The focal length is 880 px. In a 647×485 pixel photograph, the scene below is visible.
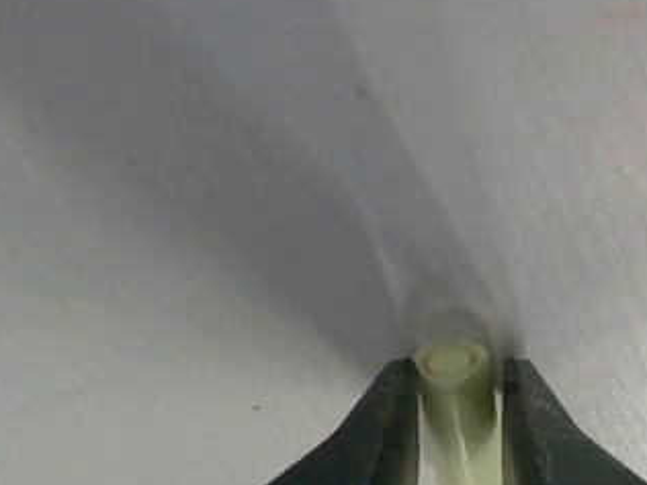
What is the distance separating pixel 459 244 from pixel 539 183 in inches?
0.62

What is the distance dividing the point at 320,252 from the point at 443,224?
0.02 metres

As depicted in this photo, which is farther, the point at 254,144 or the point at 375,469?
the point at 254,144

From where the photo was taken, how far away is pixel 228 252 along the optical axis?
14.0cm

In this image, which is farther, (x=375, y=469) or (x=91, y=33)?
(x=91, y=33)

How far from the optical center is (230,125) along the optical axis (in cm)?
12.8

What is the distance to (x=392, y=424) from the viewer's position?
0.11m

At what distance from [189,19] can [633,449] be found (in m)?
0.10

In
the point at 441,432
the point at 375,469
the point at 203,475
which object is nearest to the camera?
the point at 375,469

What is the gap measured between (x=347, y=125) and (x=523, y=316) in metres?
0.04

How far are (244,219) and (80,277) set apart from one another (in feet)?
0.10

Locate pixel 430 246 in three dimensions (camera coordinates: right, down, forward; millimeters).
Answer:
(17, 1, 134)

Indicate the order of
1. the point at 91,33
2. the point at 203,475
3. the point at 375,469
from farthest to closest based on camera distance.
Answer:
the point at 203,475 → the point at 91,33 → the point at 375,469

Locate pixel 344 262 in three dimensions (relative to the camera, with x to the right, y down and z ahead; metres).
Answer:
(0.004, 0.003, 0.138)

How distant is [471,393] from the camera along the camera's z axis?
0.464 feet

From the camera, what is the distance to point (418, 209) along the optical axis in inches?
5.16

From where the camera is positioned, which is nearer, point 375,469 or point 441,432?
point 375,469

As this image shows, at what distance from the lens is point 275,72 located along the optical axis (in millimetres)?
123

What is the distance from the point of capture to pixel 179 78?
0.13 meters

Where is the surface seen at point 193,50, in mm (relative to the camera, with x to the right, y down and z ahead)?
(-17, -26, 123)

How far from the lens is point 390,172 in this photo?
5.06 inches

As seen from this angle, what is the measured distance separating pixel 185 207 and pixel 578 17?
6.3cm

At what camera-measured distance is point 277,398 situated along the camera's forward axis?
154 mm
